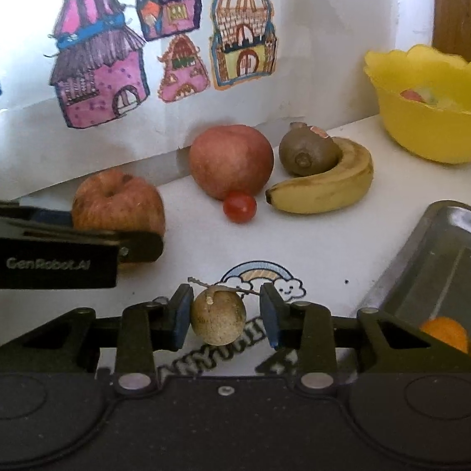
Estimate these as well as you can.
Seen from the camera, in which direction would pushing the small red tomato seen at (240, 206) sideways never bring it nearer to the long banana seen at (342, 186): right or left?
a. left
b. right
a. left
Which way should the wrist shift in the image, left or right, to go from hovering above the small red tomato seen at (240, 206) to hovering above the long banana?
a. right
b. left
a. right
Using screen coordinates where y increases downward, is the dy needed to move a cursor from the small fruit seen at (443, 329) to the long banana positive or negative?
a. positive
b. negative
b. negative
